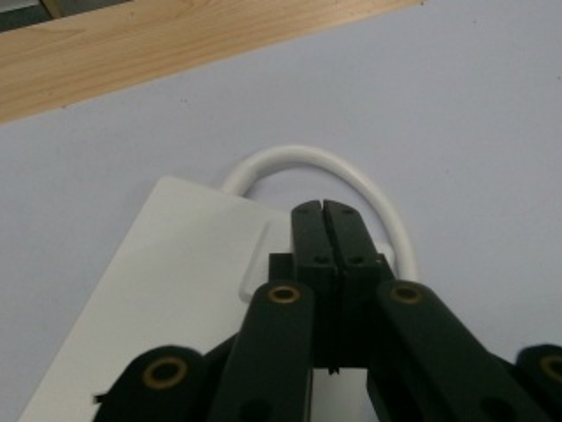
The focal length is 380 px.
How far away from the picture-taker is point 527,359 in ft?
0.190

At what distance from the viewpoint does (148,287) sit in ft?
0.384

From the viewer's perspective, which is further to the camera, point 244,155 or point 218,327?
point 244,155

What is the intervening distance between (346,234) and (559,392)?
48 mm

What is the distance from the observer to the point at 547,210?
6.27 inches

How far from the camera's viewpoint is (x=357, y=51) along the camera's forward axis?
20.1 cm

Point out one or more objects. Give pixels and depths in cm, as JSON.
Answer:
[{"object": "strip", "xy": [174, 291], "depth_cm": 11.7}]

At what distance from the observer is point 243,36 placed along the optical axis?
23.5 centimetres

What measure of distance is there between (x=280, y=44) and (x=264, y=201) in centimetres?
9.5

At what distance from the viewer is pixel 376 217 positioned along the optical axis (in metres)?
0.156

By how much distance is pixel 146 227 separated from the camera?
0.415 ft

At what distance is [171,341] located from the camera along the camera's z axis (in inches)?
4.32

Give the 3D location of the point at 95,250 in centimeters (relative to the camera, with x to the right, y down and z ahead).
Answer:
(-7.3, 1.5, 14.9)

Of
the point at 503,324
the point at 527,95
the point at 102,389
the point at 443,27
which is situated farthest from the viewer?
the point at 443,27

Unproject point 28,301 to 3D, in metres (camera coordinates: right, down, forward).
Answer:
(-0.093, 0.033, 0.140)

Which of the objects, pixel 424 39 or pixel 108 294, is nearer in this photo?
pixel 108 294

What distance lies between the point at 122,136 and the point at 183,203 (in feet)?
0.218

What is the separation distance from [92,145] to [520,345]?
0.191m
